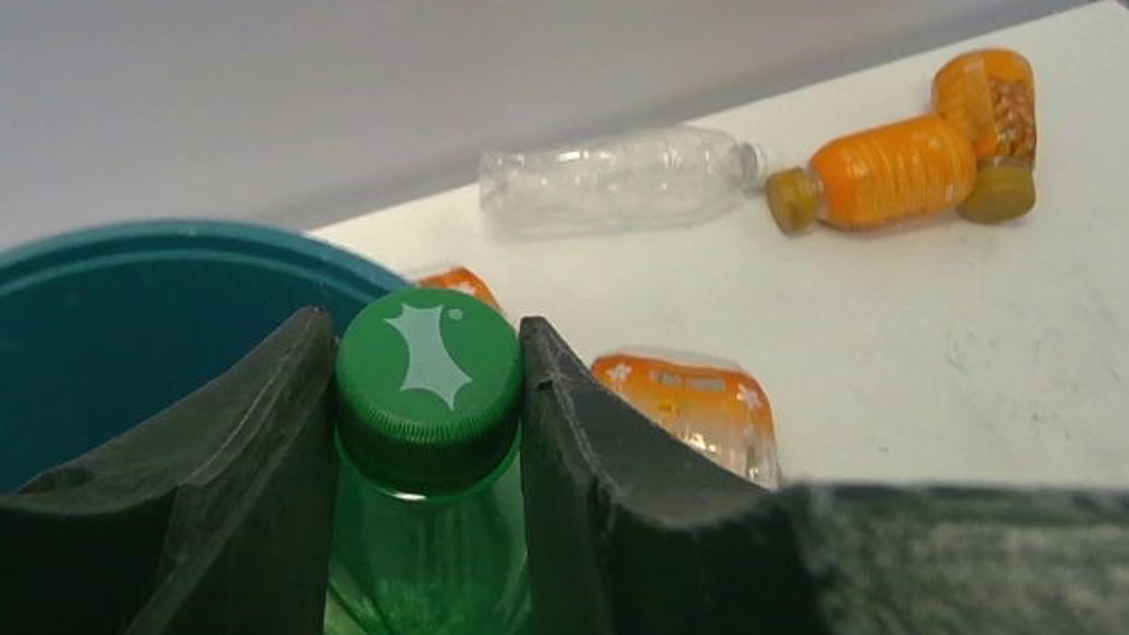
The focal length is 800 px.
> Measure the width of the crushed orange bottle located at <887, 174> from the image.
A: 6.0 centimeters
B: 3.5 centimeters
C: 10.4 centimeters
A
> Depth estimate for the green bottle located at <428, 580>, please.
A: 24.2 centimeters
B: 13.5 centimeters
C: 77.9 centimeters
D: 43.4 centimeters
B
